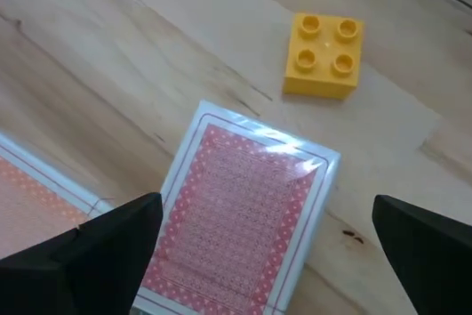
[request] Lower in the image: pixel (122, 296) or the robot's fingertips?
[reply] Pixel (122, 296) is lower in the image.
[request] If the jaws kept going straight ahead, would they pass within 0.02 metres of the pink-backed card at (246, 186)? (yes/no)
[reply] yes
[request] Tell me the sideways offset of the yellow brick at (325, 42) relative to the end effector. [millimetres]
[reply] My estimate is 26 millimetres right.
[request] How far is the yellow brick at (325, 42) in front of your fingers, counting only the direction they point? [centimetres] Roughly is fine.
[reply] Close to 4 centimetres.
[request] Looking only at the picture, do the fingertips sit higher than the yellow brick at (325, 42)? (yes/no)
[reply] No.
